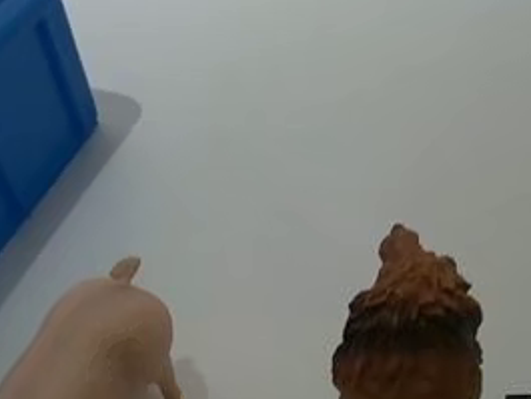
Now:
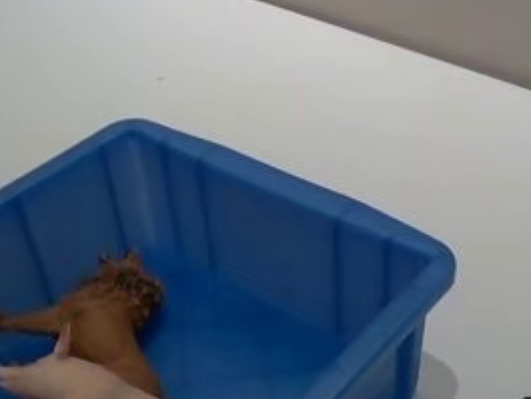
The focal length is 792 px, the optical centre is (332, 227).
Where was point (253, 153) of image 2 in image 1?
out of view
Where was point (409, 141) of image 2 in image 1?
out of view
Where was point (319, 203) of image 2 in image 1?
out of view
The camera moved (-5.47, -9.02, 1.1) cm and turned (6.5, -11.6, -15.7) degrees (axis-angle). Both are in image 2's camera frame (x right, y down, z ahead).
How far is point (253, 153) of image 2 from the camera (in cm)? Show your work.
Match in image 1: out of view, so can't triangulate
Depth by eye: about 47.6 cm
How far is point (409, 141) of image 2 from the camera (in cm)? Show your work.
Match in image 1: out of view, so can't triangulate
Depth by eye: about 47.8 cm
